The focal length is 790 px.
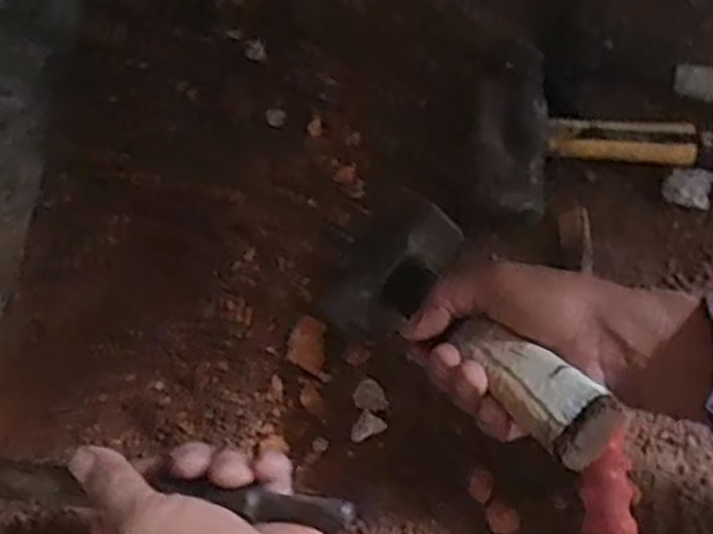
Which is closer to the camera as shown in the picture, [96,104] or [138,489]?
[138,489]

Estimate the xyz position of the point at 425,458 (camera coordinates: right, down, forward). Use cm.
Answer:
(4.5, 12.4, 51.4)

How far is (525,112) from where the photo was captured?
0.54 m

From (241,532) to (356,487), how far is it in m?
0.18

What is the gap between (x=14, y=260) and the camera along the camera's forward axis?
52.9 centimetres

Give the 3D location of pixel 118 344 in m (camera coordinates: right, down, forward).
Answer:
(-0.159, 0.052, 0.526)

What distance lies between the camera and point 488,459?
0.51 meters

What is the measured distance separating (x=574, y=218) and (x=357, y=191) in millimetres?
153

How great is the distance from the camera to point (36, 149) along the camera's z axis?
0.54 meters

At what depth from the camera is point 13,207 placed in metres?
0.52

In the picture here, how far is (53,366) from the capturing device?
1.704 feet

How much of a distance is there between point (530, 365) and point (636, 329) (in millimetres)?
55

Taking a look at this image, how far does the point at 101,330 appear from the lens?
0.53 m

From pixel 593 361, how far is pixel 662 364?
0.03 m

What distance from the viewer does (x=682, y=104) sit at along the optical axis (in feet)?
1.85

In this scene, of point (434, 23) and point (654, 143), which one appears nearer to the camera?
point (654, 143)

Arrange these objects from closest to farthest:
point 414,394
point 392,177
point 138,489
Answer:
point 138,489 → point 414,394 → point 392,177

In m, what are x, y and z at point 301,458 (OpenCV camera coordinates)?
(-0.036, 0.126, 0.519)

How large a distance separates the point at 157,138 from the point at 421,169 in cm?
19.1

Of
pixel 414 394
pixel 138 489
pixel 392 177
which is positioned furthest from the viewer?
pixel 392 177

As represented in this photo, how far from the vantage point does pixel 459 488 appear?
1.664ft

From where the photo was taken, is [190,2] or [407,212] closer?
[407,212]
